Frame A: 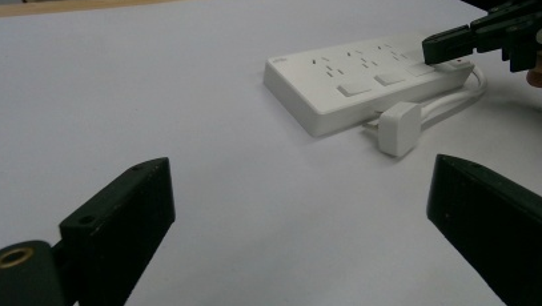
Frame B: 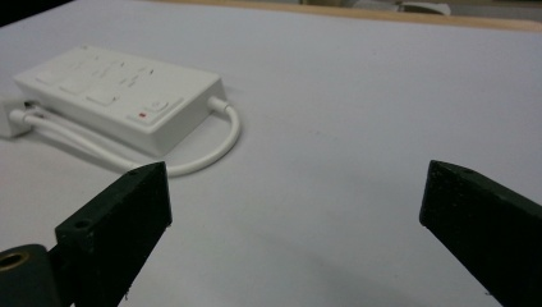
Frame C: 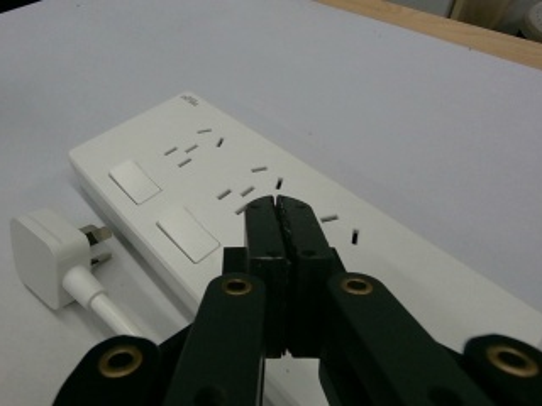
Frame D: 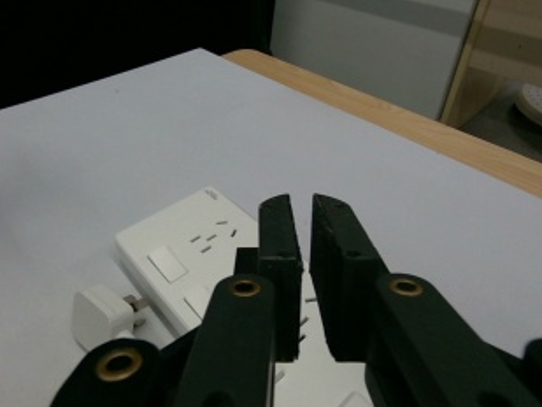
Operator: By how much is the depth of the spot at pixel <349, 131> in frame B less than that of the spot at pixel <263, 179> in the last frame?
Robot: 14.0 centimeters.
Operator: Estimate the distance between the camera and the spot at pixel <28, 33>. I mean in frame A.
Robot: 29.6 centimeters.
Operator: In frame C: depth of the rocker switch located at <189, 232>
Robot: 15.5 centimeters.
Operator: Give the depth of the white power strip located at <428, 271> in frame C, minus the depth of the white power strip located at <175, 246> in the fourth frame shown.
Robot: -11.1 centimeters.
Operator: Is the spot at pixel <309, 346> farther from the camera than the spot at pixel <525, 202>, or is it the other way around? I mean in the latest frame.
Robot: The spot at pixel <525, 202>.
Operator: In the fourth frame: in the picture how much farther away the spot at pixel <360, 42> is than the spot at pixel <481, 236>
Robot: 112.2 centimeters.
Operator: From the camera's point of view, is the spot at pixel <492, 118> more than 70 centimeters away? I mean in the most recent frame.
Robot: Yes.
